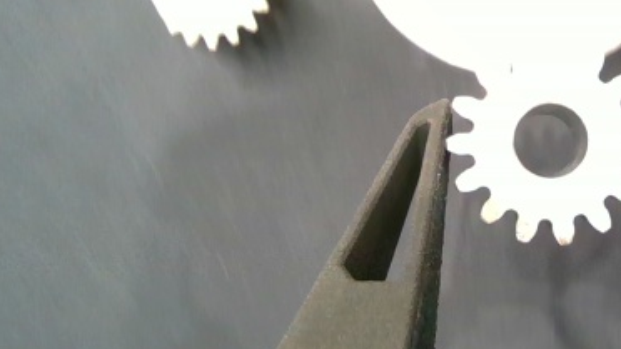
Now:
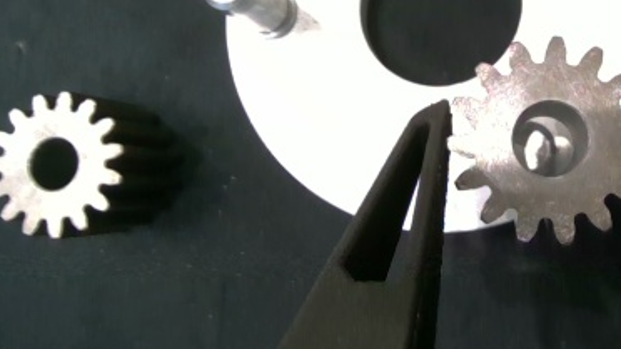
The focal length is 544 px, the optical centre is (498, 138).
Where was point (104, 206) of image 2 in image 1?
[254, 28]
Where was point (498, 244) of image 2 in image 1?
hidden
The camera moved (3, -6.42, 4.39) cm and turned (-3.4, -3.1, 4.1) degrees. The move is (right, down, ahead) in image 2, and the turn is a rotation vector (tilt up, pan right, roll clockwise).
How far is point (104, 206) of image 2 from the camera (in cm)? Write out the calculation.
In image 1: (254, 28)
Lens distortion: small
Without the rotation = (254, 28) rotated by (3.4, 3.1, -4.1) degrees = (277, 14)
Shift in y = 14 - 206 = -192 px
Pixels from centre = 14 - 138 = -124 px
Depth = (focal length × move down - pixels from centre × move ahead) / shift = (544 × (-6.42) - (-124) × 4.39) / (-192) = (-3492.48 - (-544.36)) / (-192) = -2948.12 / (-192) = 15.4 cm
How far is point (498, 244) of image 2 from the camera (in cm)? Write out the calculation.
In image 1: hidden, so can't triangulate
Estimated depth ≈ 16.7 cm
